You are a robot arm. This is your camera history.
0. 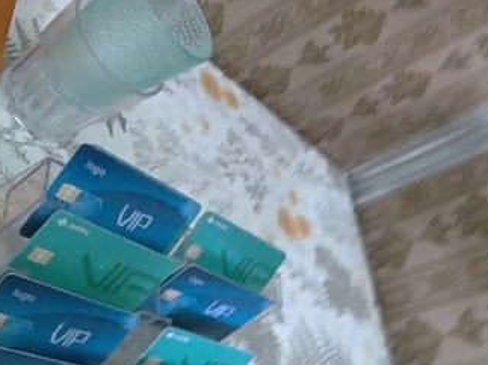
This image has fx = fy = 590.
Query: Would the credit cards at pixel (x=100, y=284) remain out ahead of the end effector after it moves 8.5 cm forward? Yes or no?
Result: yes
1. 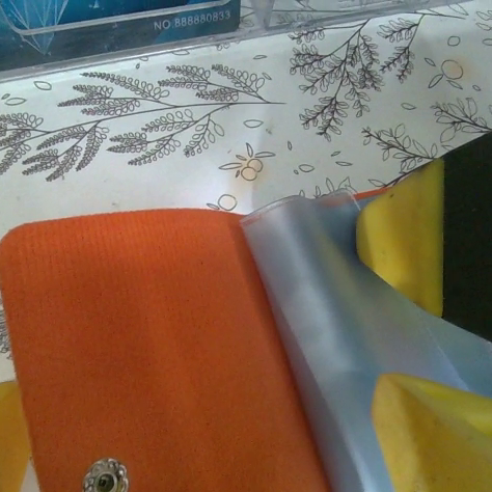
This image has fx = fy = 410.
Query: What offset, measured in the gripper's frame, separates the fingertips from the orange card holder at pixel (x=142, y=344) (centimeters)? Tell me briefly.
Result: 1.5 cm left, 0.6 cm up and 1.2 cm forward.
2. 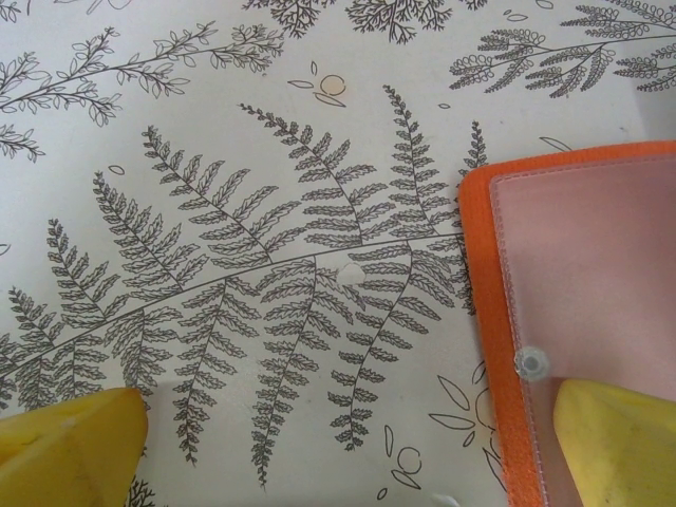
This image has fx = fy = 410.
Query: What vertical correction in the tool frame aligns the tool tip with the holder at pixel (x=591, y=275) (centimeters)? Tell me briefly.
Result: 2.1 cm up relative to the gripper axis.
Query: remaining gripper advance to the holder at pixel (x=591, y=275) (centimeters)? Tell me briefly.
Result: About 2.3 cm.
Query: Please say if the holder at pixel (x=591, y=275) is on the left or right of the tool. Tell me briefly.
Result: Right, I think.
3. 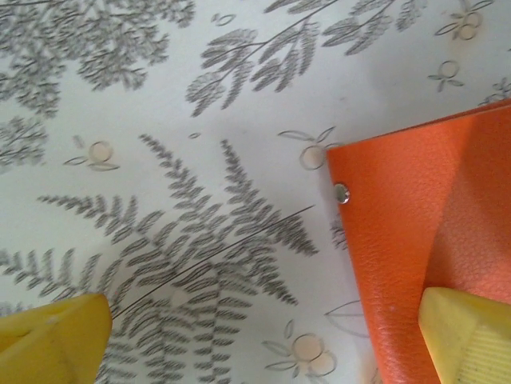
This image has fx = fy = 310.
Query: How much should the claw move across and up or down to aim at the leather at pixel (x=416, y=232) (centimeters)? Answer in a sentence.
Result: Move 4.4 cm right and 2.3 cm up to align with the leather at pixel (x=416, y=232).
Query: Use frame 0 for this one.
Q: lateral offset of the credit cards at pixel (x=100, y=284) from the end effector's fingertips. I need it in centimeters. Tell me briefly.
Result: Estimate: 6.8 cm left.
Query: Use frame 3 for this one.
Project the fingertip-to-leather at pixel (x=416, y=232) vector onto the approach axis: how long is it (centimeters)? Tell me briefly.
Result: Around 0.6 cm forward.
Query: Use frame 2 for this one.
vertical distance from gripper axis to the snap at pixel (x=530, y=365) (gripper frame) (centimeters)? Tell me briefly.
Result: I'd say 0.4 cm up.
